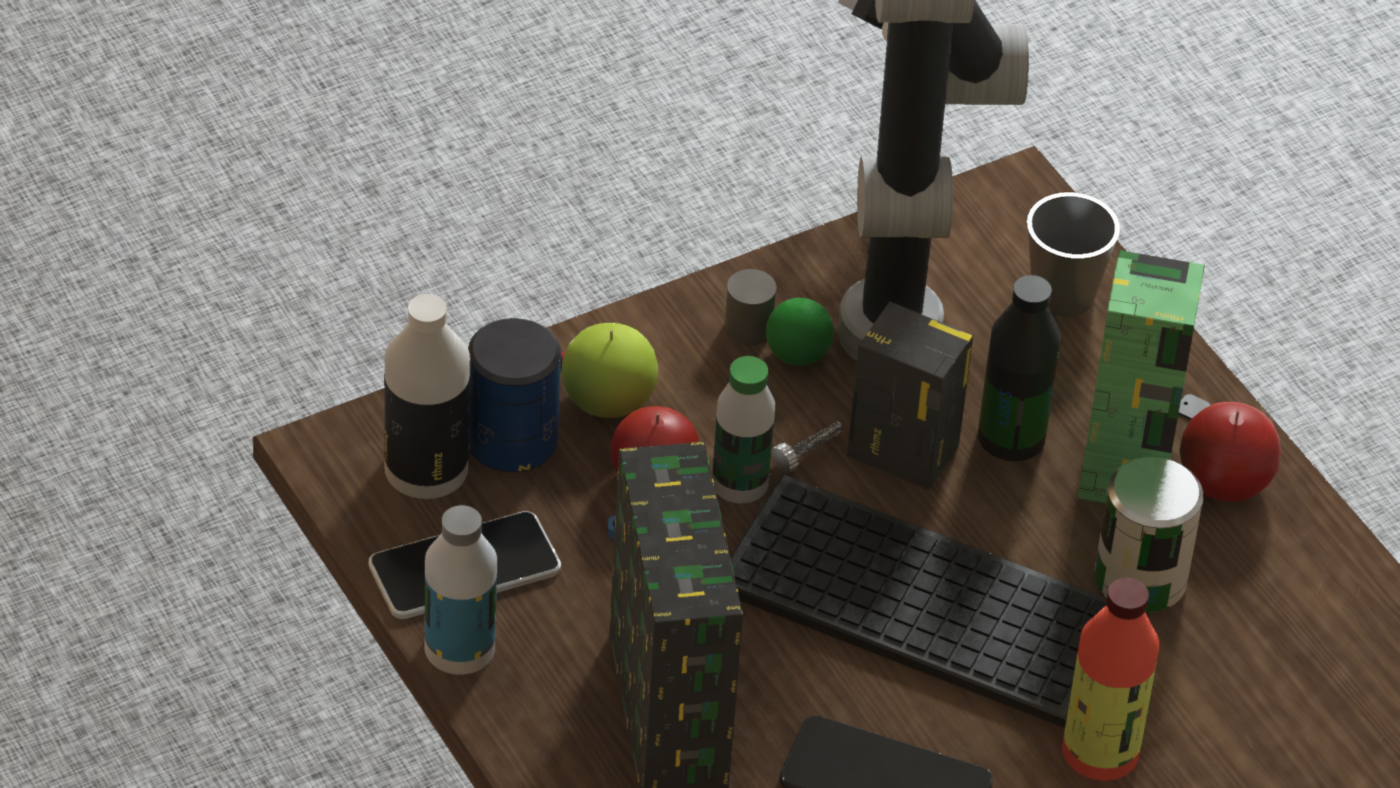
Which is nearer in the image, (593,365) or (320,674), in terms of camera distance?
(593,365)

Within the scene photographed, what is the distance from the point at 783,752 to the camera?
11.626 ft

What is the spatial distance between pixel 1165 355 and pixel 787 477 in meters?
0.33

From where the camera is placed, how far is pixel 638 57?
16.276 ft

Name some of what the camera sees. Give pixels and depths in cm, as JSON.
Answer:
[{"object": "can", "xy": [513, 394], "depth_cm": 365.7}]

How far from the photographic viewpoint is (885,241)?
374.3 centimetres

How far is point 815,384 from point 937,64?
0.33 meters

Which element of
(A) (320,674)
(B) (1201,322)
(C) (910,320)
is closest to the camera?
(C) (910,320)

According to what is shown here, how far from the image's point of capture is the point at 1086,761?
352.9 centimetres

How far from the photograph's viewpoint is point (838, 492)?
3731 mm

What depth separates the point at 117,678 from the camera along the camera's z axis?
14.230 feet

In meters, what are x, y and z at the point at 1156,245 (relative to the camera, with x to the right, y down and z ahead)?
(0.474, -0.154, 4.801)

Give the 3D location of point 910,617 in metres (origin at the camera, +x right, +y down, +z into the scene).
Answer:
(0.165, 0.175, 3.621)

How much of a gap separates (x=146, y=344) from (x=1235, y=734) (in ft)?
4.82

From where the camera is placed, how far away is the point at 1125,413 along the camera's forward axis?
3657 millimetres

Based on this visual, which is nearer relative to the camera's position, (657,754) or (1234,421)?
(657,754)

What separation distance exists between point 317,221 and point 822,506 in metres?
1.21

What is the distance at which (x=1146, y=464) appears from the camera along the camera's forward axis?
3.62 metres
